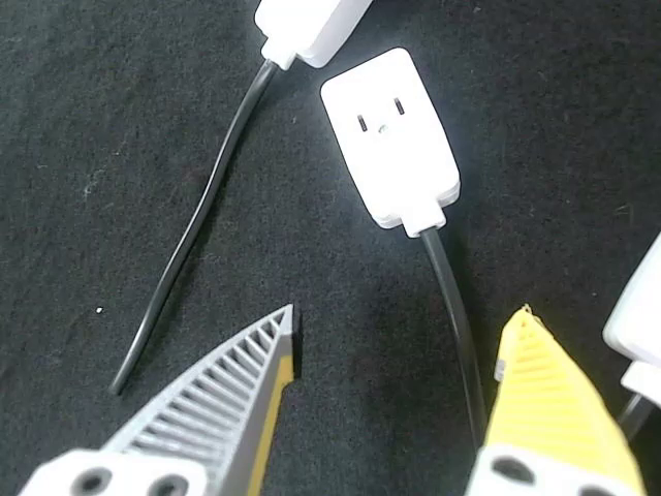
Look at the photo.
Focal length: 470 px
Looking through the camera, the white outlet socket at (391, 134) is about 0.142m away.
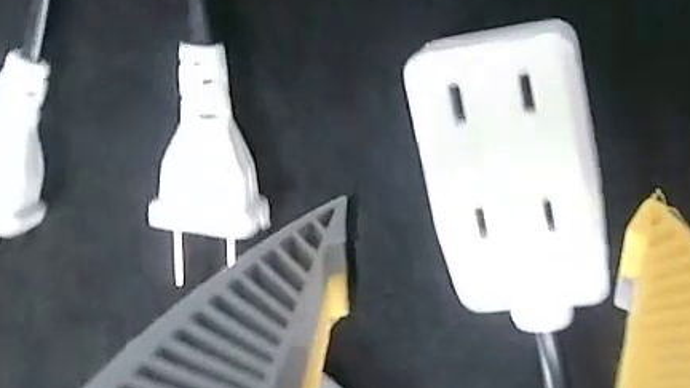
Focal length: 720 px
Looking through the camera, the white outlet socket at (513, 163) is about 0.133m away.
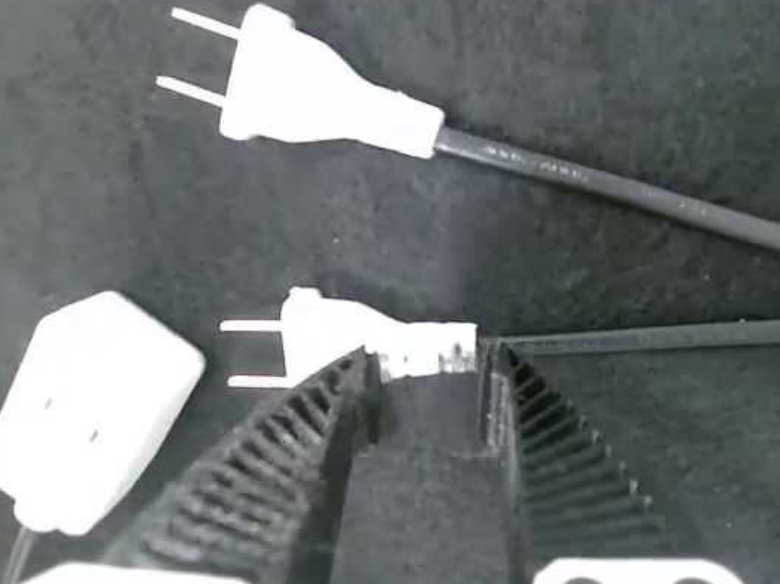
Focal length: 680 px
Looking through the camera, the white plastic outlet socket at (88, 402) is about 0.144m away.
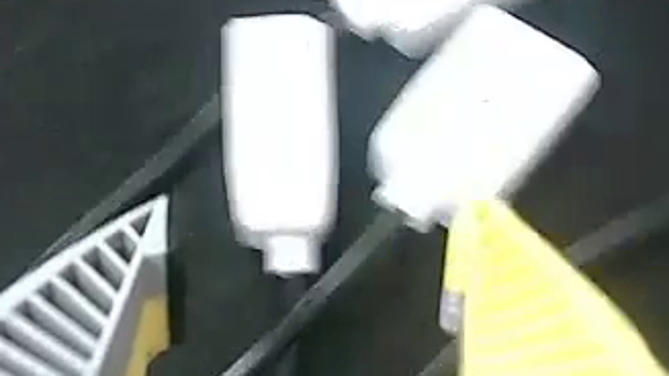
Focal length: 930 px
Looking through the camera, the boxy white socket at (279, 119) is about 0.205m away.
